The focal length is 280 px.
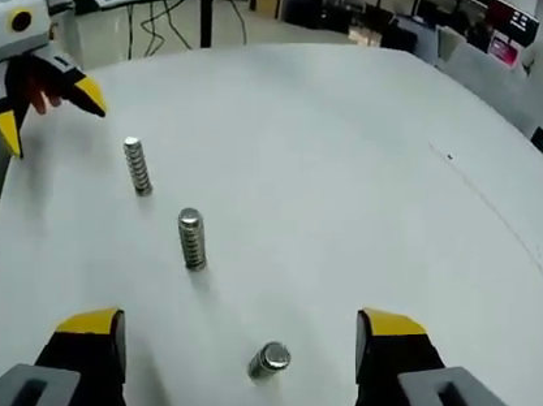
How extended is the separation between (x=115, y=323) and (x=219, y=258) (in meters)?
0.121

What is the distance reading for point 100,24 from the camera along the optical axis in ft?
9.967

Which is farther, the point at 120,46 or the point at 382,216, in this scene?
the point at 120,46

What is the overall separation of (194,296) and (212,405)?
0.256 feet

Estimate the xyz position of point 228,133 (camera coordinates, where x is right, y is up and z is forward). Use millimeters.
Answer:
(-50, 83, 317)

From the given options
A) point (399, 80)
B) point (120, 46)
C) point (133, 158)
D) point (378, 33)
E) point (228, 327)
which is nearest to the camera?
point (228, 327)

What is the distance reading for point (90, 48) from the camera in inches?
94.45

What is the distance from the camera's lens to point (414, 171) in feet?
1.066

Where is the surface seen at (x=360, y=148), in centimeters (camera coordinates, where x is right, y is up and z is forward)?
(11.4, 6.8, 33.7)

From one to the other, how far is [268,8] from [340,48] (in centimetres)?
443.5

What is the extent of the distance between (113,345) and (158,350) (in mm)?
91

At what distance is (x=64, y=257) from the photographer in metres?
0.177

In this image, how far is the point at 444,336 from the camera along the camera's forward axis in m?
0.178

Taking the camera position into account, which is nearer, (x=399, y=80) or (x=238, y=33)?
(x=399, y=80)

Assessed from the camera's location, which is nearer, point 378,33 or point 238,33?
point 238,33

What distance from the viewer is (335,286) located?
0.660 ft

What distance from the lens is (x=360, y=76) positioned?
0.531 m

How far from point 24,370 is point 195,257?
139 mm

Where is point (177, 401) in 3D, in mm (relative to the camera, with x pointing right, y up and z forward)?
(-51, -121, 128)

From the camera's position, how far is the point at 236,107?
363 mm

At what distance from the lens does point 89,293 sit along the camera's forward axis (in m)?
0.163

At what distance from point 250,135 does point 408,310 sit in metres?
0.249

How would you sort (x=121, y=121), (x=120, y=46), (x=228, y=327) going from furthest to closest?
(x=120, y=46) > (x=121, y=121) > (x=228, y=327)
